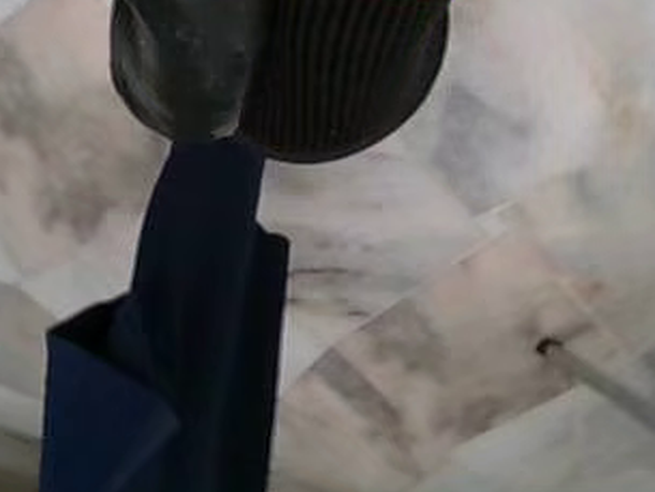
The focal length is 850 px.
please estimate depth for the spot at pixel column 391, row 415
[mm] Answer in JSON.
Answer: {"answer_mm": 1366}
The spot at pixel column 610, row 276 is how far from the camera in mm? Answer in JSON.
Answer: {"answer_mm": 1136}
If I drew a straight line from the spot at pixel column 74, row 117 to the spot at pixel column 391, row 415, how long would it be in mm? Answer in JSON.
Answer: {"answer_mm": 680}
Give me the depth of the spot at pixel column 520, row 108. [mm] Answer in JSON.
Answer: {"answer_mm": 967}
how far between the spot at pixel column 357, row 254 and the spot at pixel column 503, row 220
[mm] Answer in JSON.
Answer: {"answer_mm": 190}
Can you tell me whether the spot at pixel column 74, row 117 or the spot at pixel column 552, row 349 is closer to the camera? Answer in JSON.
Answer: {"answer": "spot at pixel column 74, row 117"}
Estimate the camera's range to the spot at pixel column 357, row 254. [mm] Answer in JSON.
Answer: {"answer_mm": 1136}
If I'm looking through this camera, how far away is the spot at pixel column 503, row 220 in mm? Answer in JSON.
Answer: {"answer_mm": 1081}
